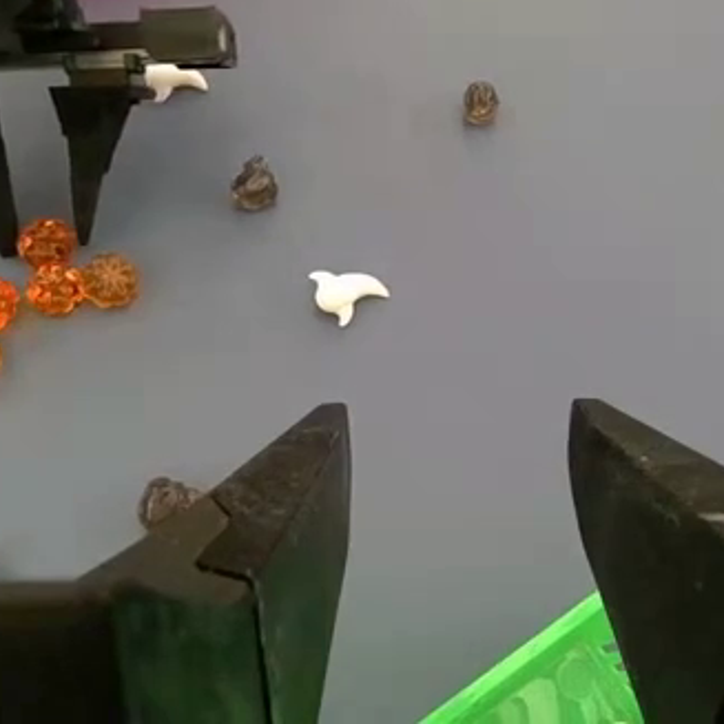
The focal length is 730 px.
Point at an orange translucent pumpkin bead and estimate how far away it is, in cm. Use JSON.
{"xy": [109, 277], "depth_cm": 30.5}
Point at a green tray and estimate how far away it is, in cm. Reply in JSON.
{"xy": [585, 691], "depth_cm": 24.8}
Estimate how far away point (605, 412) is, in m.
0.10
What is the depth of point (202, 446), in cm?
28.3
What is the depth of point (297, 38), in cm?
38.4
